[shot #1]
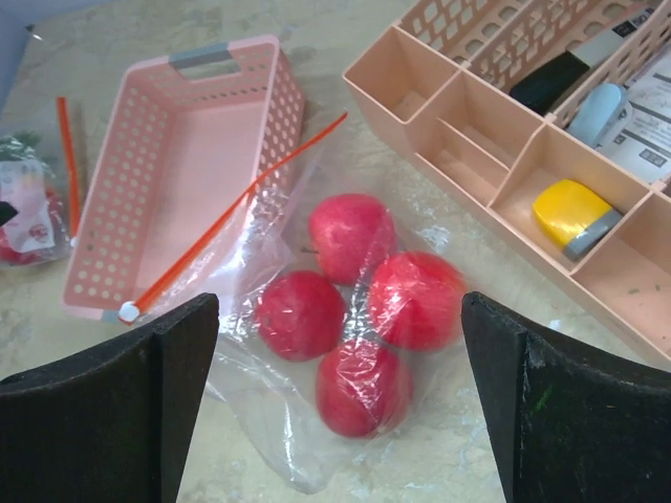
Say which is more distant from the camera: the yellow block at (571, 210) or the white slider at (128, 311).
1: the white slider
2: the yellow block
1
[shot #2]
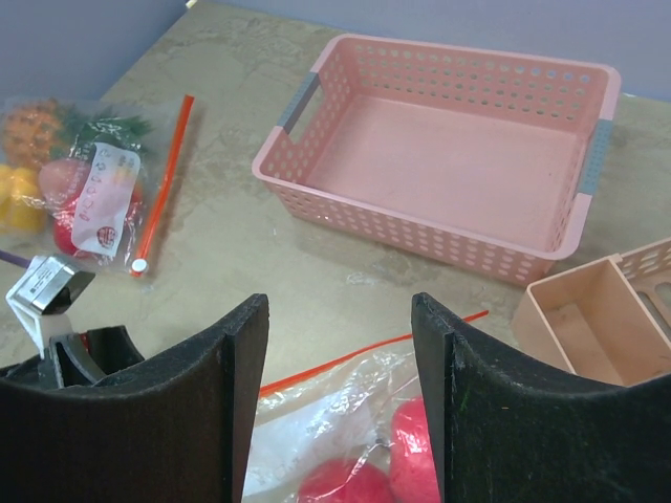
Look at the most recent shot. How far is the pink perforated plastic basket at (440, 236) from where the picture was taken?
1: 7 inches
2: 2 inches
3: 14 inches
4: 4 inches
3
